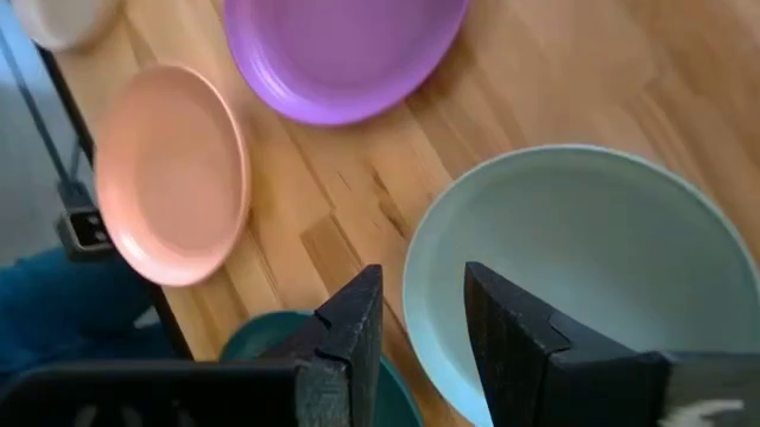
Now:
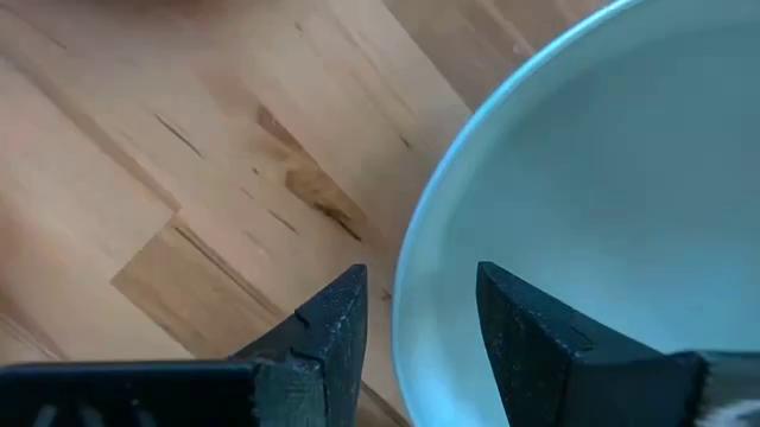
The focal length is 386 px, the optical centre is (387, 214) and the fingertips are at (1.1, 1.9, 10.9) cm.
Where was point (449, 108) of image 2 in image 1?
[446, 183]
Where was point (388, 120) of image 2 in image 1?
[423, 187]
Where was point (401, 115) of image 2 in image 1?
[428, 185]
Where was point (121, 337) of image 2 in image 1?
[295, 264]
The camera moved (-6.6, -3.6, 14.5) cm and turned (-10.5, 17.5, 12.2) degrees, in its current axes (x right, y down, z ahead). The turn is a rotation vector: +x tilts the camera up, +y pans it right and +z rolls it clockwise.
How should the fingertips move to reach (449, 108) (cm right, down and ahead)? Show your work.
In image 1: (446, 183)
Lens distortion: small
Without the rotation = (446, 183) rotated by (10.5, -17.5, -12.2) degrees = (312, 110)
Disparity in x = 312 - 449 = -137 px
Pixels from centre = 312 - 387 = -75 px
Depth = (focal length · move right - pixels from centre · move ahead) / disparity = (386 · (-6.6) - (-75) · 14.5) / (-137) = (-2547.6 - (-1087.5)) / (-137) = -1460.1 / (-137) = 10.7 cm
Right of the camera = (x - centre x) · depth / focal length = (449 - 387) · 10.7 / 386 = 1.7 cm
Down from the camera = (y - centre y) · depth / focal length = (108 - 214) · 10.7 / 386 = -2.9 cm
Offset = (right, down, depth) - fingertips = (1.7, -2.9, 10.7) - (1.1, 1.9, 10.9) = (0.6, -4.8, -0.2) cm
Is that point where the fingertips would close? no
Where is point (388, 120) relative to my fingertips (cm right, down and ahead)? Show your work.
In image 1: (423, 187)
Lens distortion: small
Without the rotation = (423, 187) rotated by (10.5, -17.5, -12.2) degrees = (289, 118)
Disparity in x = 289 - 388 = -99 px
Pixels from centre = 289 - 387 = -98 px
Depth = (focal length · move right - pixels from centre · move ahead) / disparity = (386 · (-6.6) - (-98) · 14.5) / (-99) = (-2547.6 - (-1421)) / (-99) = -1126.6 / (-99) = 11.4 cm
Right of the camera = (x - centre x) · depth / focal length = (388 - 387) · 11.4 / 386 = 0.0 cm
Down from the camera = (y - centre y) · depth / focal length = (120 - 214) · 11.4 / 386 = -2.8 cm
Offset = (right, down, depth) - fingertips = (0.0, -2.8, 11.4) - (1.1, 1.9, 10.9) = (-1.1, -4.7, 0.5) cm
Is that point where the fingertips would close? no
